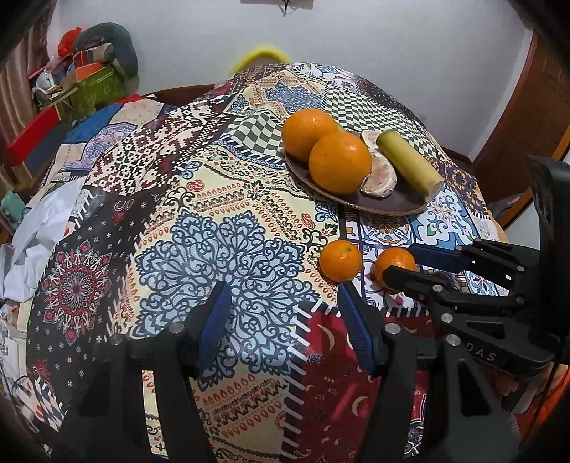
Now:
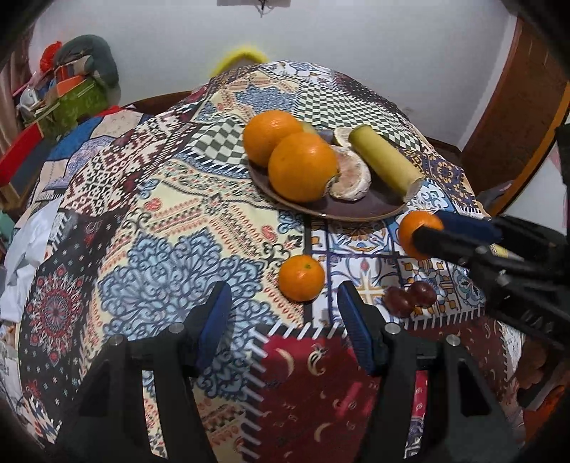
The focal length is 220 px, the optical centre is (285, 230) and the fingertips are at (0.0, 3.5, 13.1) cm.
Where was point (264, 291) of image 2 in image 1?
[305, 271]
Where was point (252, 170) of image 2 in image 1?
[290, 162]
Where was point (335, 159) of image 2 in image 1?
[370, 158]
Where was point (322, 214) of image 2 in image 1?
[357, 206]
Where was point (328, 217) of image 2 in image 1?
[362, 209]
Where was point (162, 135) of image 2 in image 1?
[197, 123]
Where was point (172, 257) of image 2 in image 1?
[217, 235]
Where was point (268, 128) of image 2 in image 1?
[309, 125]
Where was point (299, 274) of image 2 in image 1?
[341, 256]
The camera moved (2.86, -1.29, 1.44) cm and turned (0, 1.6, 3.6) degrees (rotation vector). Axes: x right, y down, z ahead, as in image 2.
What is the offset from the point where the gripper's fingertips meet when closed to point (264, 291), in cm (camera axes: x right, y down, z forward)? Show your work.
Same point in image 1: (305, 271)
Lens distortion: small
Corrected for the turn = (305, 271) rotated by (0, -1.6, -3.6) degrees = (301, 270)
Shift in x = 301 - 264 = 37 px
Pixels from centre = 301 - 285 = 16 px
Depth = (focal length * move right - pixels from centre * move ahead) / shift = (220 * 2.86 - 16 * 1.44) / 37 = (629.2 - 23.04) / 37 = 606.16 / 37 = 16.4 cm
Right of the camera ≈ -1.6 cm
Down from the camera ≈ 4.7 cm
Offset = (right, down, depth) - fingertips = (-1.6, 4.7, 16.4) - (0.0, 3.5, 13.1) = (-1.6, 1.2, 3.3) cm
Is that point where the fingertips would close? no
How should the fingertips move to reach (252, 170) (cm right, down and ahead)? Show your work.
Same point in image 1: (290, 162)
Lens distortion: small
Corrected for the turn = (290, 162) rotated by (0, -1.6, -3.6) degrees = (280, 162)
Shift in x = 280 - 252 = 28 px
Pixels from centre = 280 - 285 = -5 px
Depth = (focal length * move right - pixels from centre * move ahead) / shift = (220 * 2.86 - (-5) * 1.44) / 28 = (629.2 - (-7.2)) / 28 = 636.4 / 28 = 22.7 cm
Right of the camera ≈ -3.5 cm
Down from the camera ≈ -6.4 cm
Offset = (right, down, depth) - fingertips = (-3.5, -6.4, 22.7) - (0.0, 3.5, 13.1) = (-3.5, -9.9, 9.6) cm
Is that point where the fingertips would close? no
